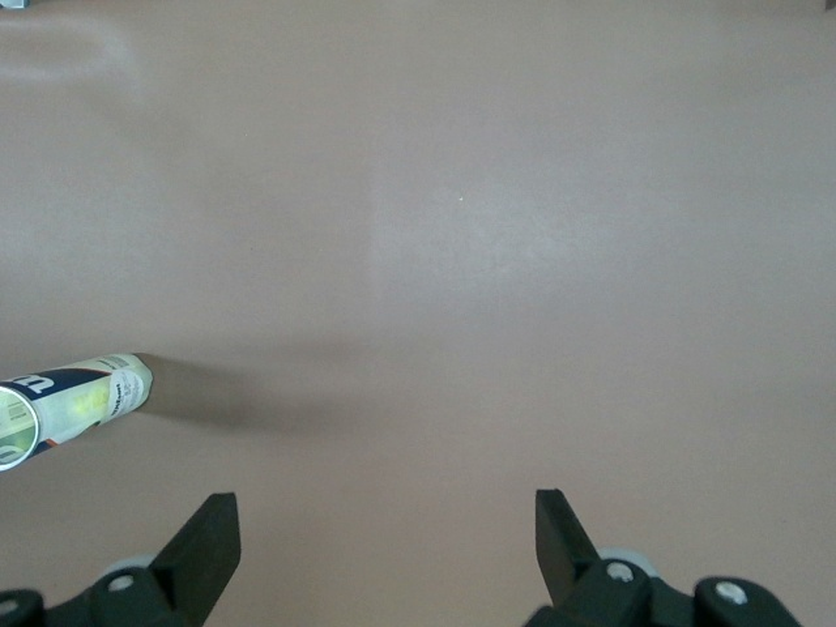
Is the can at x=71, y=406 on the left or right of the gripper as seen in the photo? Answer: Left.
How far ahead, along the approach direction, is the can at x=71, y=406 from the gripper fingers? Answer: 31.0 centimetres.
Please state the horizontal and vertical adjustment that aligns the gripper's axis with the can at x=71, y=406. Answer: 31.9 centimetres to the left / 6.3 centimetres down.
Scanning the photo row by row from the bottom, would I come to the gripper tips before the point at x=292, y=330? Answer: Yes.
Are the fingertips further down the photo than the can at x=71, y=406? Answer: Yes.
